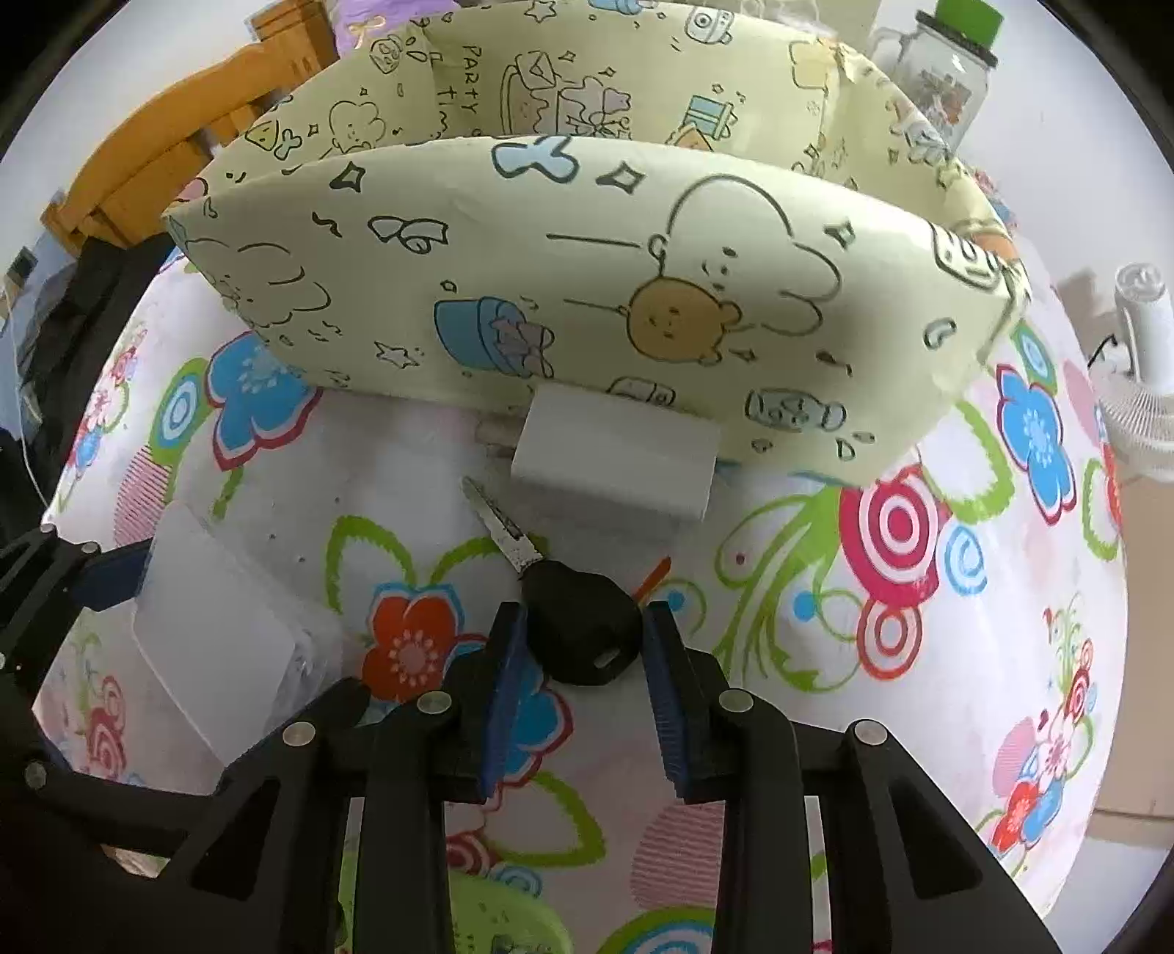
Report x, y, z in centimeters for the white charger, relative to the camera, with axes x forward, y right, z down.
Answer: 10.0, 0.7, -0.8
Provide the 3D position vector of the key in the camera's frame, axes x forward, y right, z down, in centimeters.
Answer: 11.6, -0.1, 3.3
